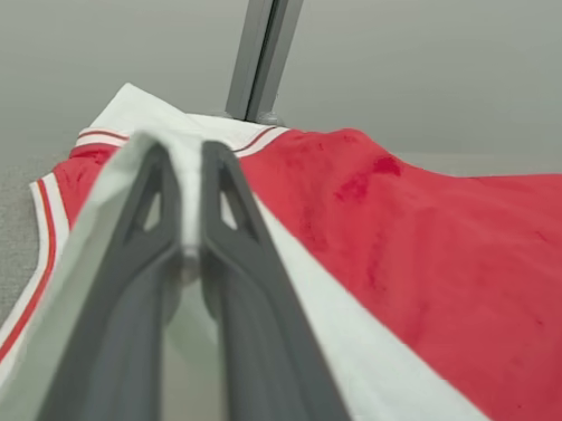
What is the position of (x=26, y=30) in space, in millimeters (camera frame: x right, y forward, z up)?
(-273, 537, 191)

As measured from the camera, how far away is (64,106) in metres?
0.609

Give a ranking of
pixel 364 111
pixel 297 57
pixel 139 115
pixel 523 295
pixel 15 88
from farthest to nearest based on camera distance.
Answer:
1. pixel 364 111
2. pixel 297 57
3. pixel 15 88
4. pixel 139 115
5. pixel 523 295

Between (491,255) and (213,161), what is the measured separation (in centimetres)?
26.9

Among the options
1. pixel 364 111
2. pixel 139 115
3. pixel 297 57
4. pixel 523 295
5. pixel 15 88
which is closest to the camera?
pixel 523 295

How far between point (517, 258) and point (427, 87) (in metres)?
0.474

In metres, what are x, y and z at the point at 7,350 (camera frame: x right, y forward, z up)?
(-0.106, 0.210, -0.055)

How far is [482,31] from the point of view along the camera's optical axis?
727 millimetres

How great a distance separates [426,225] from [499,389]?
107mm

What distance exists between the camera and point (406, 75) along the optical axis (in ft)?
2.421

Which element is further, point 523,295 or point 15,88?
point 15,88

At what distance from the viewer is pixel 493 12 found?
0.713 meters

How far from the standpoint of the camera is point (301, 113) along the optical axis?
2.395ft

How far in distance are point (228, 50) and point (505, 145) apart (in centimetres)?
47.3

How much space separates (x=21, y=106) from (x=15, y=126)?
0.029 m

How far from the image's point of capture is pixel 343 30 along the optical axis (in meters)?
0.667

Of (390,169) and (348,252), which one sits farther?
(390,169)

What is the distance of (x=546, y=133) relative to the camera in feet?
2.902

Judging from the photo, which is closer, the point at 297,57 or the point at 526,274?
the point at 526,274

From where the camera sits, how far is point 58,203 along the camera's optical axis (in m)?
0.288

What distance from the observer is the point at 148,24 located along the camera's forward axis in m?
0.577

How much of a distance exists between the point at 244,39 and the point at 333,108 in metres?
0.171

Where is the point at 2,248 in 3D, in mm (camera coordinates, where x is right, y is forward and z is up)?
(-137, 259, -20)
